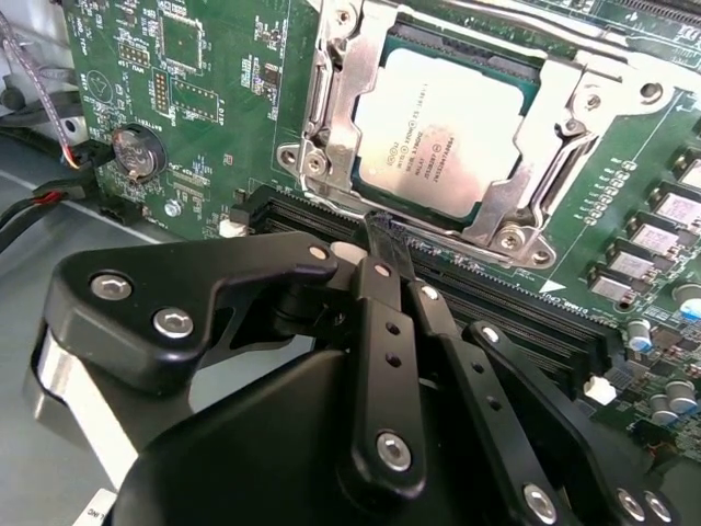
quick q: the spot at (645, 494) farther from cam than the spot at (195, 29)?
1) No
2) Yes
1

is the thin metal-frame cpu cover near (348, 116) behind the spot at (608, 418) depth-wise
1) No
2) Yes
1

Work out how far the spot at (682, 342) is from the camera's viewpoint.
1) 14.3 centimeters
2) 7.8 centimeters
1

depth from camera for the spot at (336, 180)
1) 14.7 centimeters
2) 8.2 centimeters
1

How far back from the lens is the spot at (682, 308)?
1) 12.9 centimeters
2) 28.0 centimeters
1

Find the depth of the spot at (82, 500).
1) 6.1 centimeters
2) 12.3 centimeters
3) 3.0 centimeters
2

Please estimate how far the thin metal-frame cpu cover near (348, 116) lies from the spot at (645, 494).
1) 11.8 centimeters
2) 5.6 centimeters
1

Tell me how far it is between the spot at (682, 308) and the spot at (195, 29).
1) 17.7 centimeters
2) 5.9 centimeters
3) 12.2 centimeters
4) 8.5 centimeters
1

